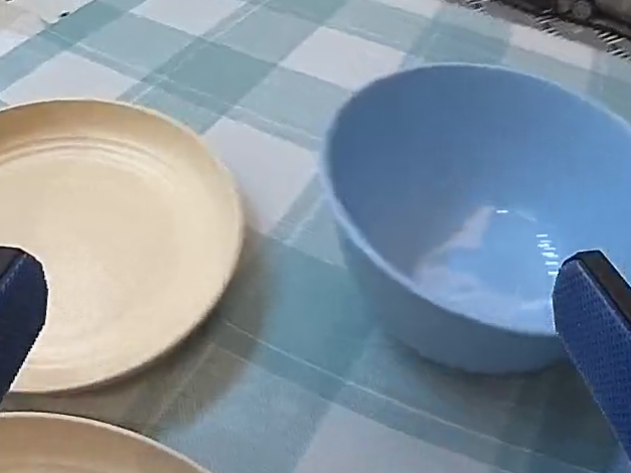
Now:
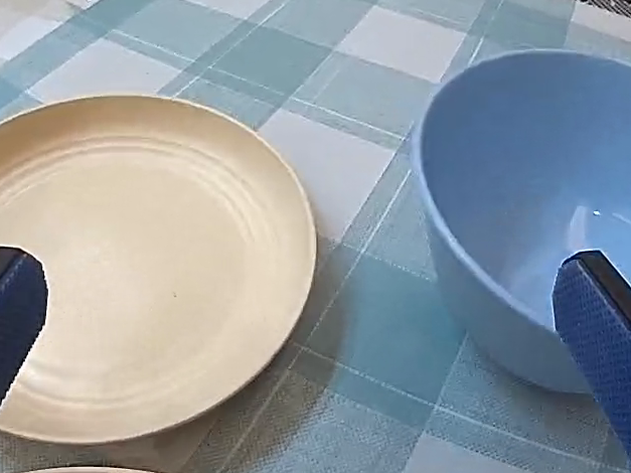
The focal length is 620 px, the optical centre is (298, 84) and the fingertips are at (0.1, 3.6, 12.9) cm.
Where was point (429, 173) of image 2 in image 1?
[334, 170]
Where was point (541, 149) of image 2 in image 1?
[452, 154]
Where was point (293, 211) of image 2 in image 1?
[223, 204]
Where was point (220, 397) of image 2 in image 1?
[145, 359]
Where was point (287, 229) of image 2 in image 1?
[216, 220]
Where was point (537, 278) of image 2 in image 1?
[444, 272]
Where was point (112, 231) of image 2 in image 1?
[63, 218]
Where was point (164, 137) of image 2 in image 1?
[113, 137]
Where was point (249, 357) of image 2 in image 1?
[174, 327]
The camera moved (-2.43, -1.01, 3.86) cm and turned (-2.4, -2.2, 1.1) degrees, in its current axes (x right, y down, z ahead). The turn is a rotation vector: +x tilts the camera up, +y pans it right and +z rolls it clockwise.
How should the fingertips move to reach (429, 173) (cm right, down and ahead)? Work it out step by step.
Same point in image 1: (334, 170)
Lens distortion: small
Corrected for the turn = (334, 170) rotated by (2.4, 2.2, -1.1) degrees = (359, 143)
Shift in x = 359 − 429 = -70 px
Pixels from centre = 359 − 298 = 61 px
Depth = (focal length × move right − pixels from centre × move ahead) ÷ shift = (620 × (-2.43) − 61 × 3.86) ÷ (-70) = (-1506.6 − 235.46) ÷ (-70) = -1742.06 ÷ (-70) = 24.9 cm
Right of the camera = (x − centre x) × depth ÷ focal length = (429 − 298) × 24.9 ÷ 620 = 5.3 cm
Down from the camera = (y − centre y) × depth ÷ focal length = (173 − 84) × 24.9 ÷ 620 = 3.6 cm
From the fingertips = (right, down, depth) − fingertips = (5.3, 3.6, 24.9) − (0.1, 3.6, 12.9) = (5.2, 0.0, 12.0) cm
Between the fingers? no
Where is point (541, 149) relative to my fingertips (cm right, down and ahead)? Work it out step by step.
Same point in image 1: (452, 154)
Lens distortion: too large to triangulate
Depth by eye ≈ 30.7 cm
Right of the camera ≈ 12.8 cm
Down from the camera ≈ 3.4 cm
From the fingertips = (right, down, depth) − fingertips = (12.8, 3.4, 30.7) − (0.1, 3.6, 12.9) = (12.7, -0.2, 17.8) cm
Between the fingers? no
